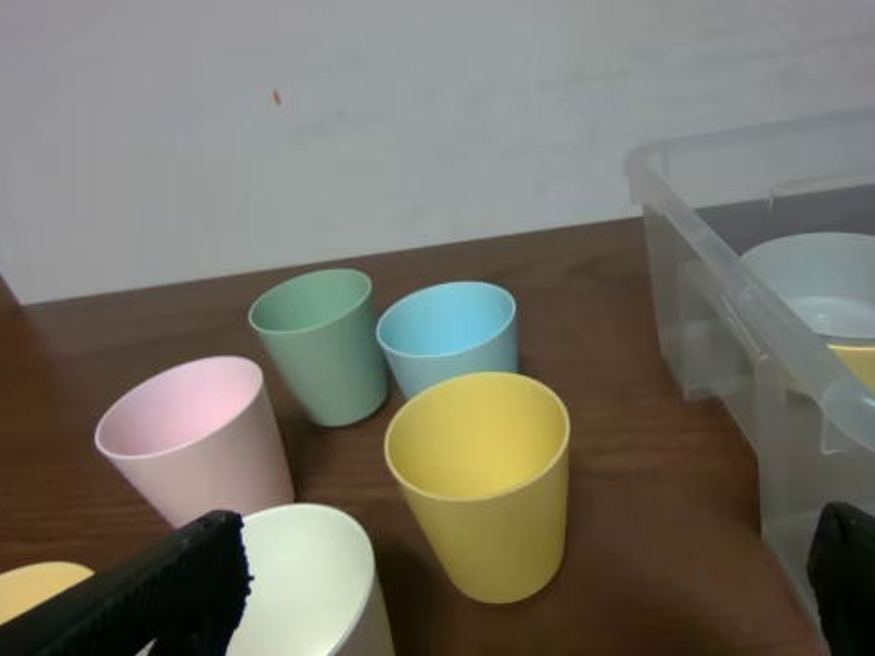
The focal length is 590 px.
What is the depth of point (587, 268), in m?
0.525
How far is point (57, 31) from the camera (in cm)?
49.7
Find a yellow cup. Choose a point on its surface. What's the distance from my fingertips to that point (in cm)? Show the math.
Where the fingertips would meet: at (510, 539), depth: about 9.5 cm
Yellow cup: at (478, 436), depth: about 28.5 cm
Forward = object depth - fingertip depth = 28.5 - 9.5 = 19.0 cm
Right of the fingertips: about -1.7 cm
Down from the fingertips: about 1.8 cm
Distance = sqrt(forward^2 + right^2 + down^2) = sqrt(19.0^2 + (-1.7)^2 + 1.8^2) = 19.2 cm
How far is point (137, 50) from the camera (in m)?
0.505
